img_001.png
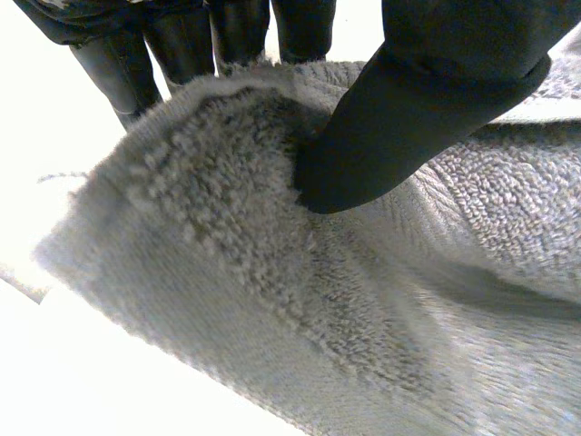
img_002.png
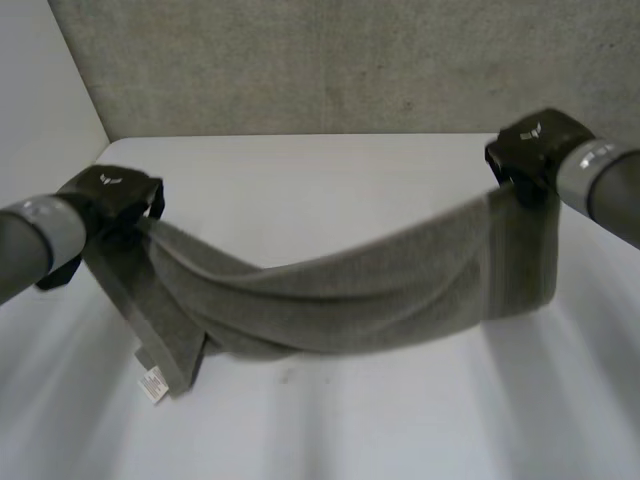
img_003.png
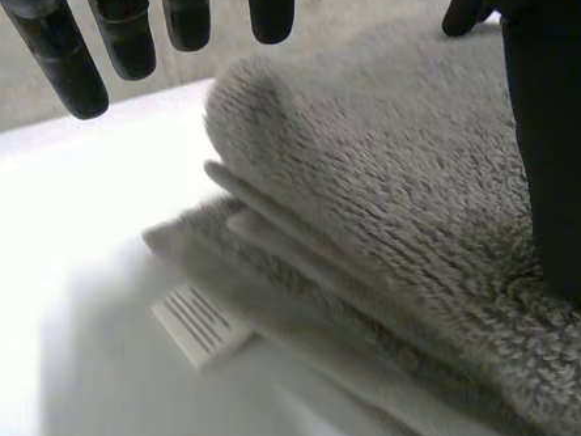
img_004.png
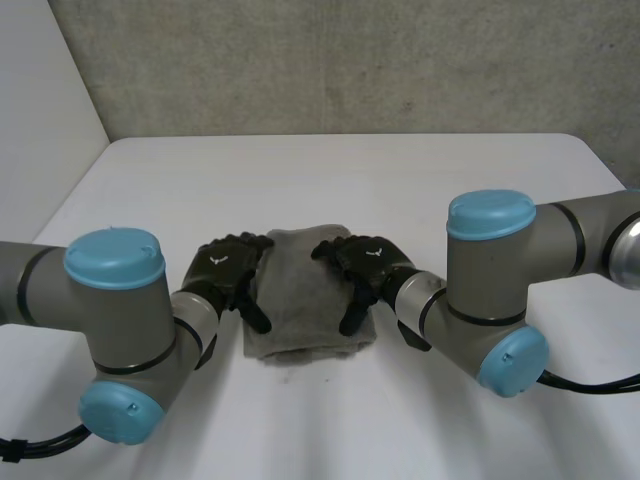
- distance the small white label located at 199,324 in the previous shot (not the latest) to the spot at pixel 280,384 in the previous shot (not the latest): 66 millimeters
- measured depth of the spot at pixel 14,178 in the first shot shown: 541 millimeters
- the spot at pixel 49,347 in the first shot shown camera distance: 471 millimeters
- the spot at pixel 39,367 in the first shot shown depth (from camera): 446 millimeters
